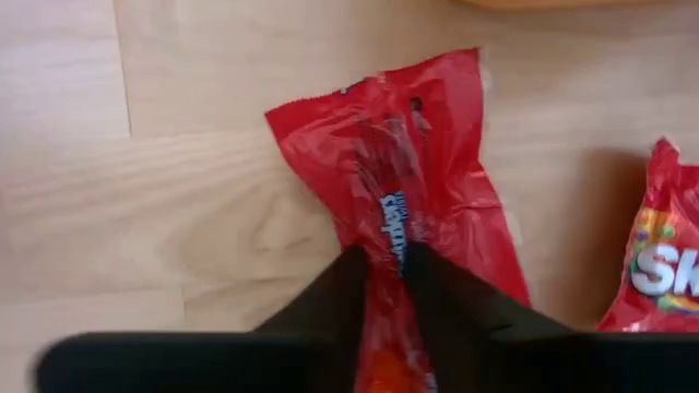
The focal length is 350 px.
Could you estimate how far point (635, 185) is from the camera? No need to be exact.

about 4 inches

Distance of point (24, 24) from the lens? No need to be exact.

about 4 inches

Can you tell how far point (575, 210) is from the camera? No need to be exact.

about 4 inches

